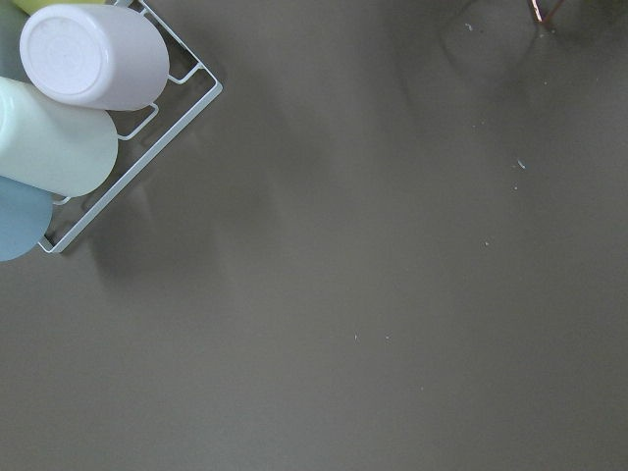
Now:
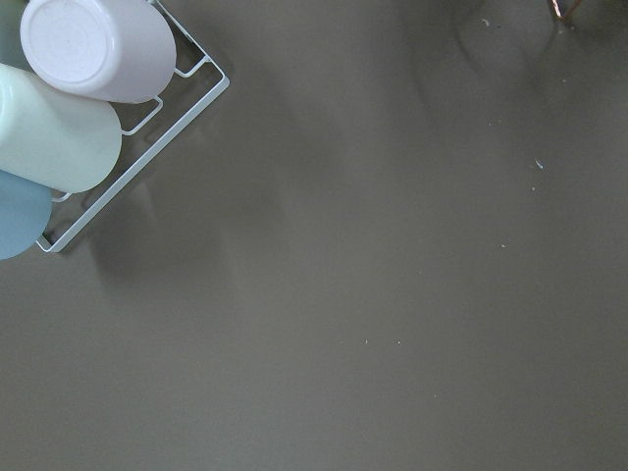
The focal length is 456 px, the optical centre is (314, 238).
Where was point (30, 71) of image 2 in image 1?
[30, 83]
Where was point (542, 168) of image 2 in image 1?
[524, 168]
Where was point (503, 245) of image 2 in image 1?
[487, 243]
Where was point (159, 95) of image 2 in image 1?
[154, 101]
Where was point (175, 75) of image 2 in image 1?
[169, 81]
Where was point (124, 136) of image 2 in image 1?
[121, 141]
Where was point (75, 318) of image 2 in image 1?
[77, 316]
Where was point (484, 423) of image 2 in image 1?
[469, 414]
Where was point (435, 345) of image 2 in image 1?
[421, 340]
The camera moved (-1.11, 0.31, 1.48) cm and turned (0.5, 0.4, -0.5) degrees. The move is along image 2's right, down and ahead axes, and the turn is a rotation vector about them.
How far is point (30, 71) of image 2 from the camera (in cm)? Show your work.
In image 1: (30, 83)
Lens distortion: small
Corrected for the turn = (30, 83) rotated by (-0.5, -0.4, 0.5) degrees = (28, 84)
Shift in y = 84 − 71 = 13 px
Pixels from centre = 84 − 238 = -154 px
Depth = (focal length × move down − pixels from centre × move ahead) ÷ shift = (456 × 0.31 − (-154) × 1.48) ÷ 13 = (141.36 − (-227.92)) ÷ 13 = 369.28 ÷ 13 = 28.4 cm
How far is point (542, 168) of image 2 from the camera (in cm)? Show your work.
In image 1: (524, 168)
Lens distortion: small
Corrected for the turn = (524, 168) rotated by (-0.5, -0.4, 0.5) degrees = (520, 174)
Shift in x = 520 − 542 = -22 px
Pixels from centre = 520 − 314 = 206 px
Depth = (focal length × move right − pixels from centre × move ahead) ÷ shift = (456 × (-1.11) − 206 × 1.48) ÷ (-22) = (-506.16 − 304.88) ÷ (-22) = -811.04 ÷ (-22) = 36.9 cm
